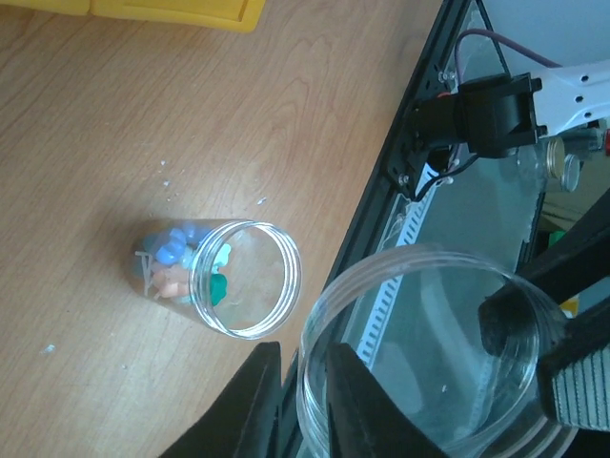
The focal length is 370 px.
Q1. Pixel 64,352 or pixel 466,342, farther from camera?
A1. Pixel 64,352.

Q2. How far from the camera would you say pixel 316,108 is?
A2. Approx. 38.6 centimeters.

Q3. What's farther from the viewpoint: pixel 258,335 or pixel 345,187?
A3. Pixel 345,187.

Q4. what is distance of pixel 130,298 to the camera
A4. Approx. 26.7 centimeters.

Q5. Tell me how far into the scene pixel 444,304 sits, measured from the camera.
A5. Approx. 10.5 centimeters.

